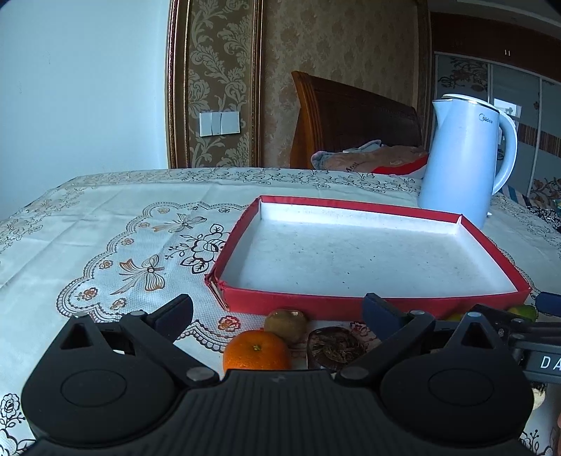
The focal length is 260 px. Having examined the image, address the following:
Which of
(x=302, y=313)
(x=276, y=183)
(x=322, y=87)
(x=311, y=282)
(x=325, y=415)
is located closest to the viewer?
(x=325, y=415)

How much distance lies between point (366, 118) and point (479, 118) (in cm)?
133.4

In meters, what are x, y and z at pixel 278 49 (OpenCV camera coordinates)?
(0.002, -0.862, 1.014)

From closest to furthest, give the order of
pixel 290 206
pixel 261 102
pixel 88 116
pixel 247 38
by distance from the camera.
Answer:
pixel 290 206
pixel 88 116
pixel 247 38
pixel 261 102

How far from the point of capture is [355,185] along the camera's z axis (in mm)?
552

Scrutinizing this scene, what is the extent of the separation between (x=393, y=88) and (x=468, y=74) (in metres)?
1.780

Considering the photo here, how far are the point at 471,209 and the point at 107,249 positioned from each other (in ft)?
1.875

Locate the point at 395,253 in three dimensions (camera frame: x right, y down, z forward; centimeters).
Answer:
(14.4, 2.4, 29.8)

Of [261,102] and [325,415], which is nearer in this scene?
[325,415]

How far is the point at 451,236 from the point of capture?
33.9cm

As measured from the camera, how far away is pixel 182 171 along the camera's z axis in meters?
0.620

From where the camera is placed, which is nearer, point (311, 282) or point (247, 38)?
point (311, 282)

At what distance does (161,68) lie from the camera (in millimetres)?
695

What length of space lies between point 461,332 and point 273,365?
10.3 cm

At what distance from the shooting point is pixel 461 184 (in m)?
0.368

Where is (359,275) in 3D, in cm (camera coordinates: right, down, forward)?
(8.4, 4.4, 26.0)

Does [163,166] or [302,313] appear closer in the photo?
[302,313]

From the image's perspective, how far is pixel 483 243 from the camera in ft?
0.901

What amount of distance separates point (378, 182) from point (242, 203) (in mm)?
342

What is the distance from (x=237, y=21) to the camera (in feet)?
2.567

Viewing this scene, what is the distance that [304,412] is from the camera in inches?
1.84

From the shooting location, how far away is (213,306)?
0.217 metres

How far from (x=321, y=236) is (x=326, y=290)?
0.347 ft
